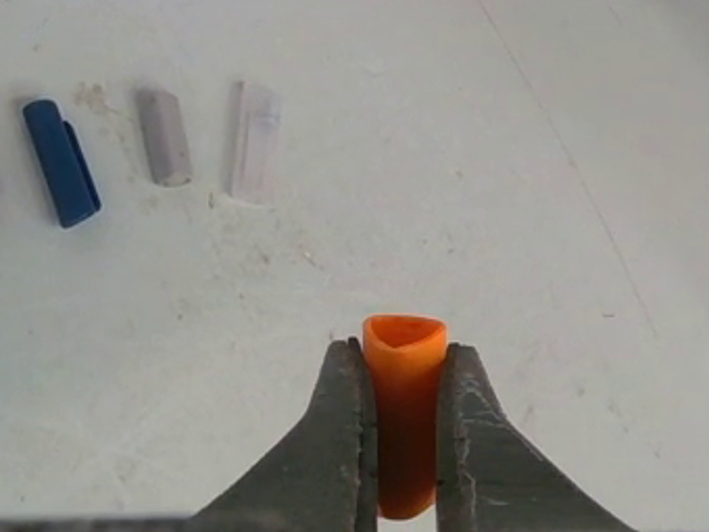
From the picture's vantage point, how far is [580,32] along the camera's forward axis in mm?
400

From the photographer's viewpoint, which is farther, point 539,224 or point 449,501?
point 539,224

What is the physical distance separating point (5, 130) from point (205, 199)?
0.219 feet

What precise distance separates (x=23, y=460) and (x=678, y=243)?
0.28 meters

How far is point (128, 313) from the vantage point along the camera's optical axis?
0.30 m

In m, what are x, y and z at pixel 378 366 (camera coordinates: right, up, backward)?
(0.004, -0.014, -0.128)

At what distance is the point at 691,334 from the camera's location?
38.2 centimetres

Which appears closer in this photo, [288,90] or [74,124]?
[74,124]

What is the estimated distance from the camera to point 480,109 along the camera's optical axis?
36.9 cm

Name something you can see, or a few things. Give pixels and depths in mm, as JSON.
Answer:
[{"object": "pale table", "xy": [703, 218], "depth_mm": 402}]

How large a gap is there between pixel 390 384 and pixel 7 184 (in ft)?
0.68

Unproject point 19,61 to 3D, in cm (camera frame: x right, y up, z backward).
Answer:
(-10.9, 6.7, -30.4)

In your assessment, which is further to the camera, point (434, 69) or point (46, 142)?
point (434, 69)

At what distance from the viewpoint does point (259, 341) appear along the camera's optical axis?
12.23 inches

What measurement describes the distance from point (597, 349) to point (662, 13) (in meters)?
0.18

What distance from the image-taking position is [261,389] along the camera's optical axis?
0.31 metres

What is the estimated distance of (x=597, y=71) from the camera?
398 mm

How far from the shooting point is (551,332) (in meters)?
0.35
